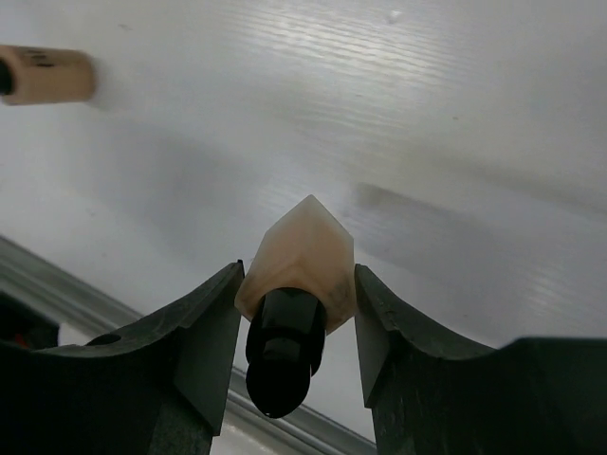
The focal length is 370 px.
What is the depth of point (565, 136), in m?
0.167
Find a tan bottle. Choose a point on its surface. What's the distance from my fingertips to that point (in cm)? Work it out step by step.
Where the fingertips would meet: pixel (297, 272), depth ≈ 14.9 cm
Tan bottle: pixel (36, 75), depth ≈ 23.5 cm
Ahead = object depth - fingertip depth = 23.5 - 14.9 = 8.6 cm
Right of the fingertips ≈ -17.0 cm
Down from the fingertips ≈ -11.5 cm
Total distance = √(ahead² + right² + down²) = √(8.6² + (-17.0)² + (-11.5)²) = 22.3 cm
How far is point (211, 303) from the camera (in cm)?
10.1
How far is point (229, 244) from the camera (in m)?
0.267
